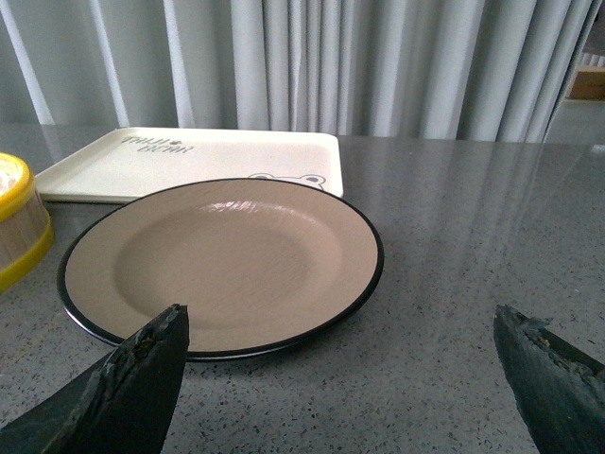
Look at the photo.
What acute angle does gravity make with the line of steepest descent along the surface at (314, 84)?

Roughly 9°

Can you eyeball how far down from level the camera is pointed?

Roughly 29°

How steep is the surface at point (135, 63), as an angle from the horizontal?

Roughly 86°

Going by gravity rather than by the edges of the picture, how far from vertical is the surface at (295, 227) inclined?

Roughly 63°

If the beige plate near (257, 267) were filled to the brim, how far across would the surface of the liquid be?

Roughly 202 mm

